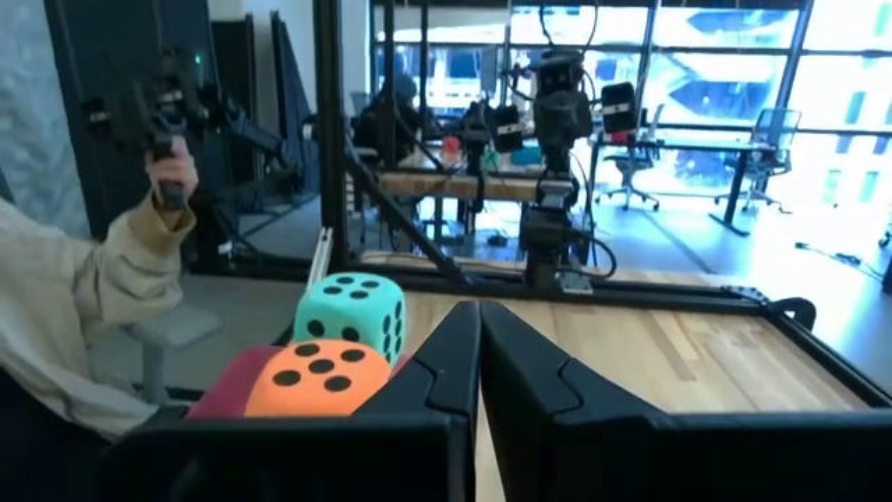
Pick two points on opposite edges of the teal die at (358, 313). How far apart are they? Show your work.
True size ≈ 10.4 cm
Endpoints: (300, 300), (407, 325)
Size in the image = √((407 − 300)² + (325 − 300)²) = 110 px
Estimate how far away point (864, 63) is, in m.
3.996
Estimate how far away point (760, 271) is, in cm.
313.0
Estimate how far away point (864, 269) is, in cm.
322.0
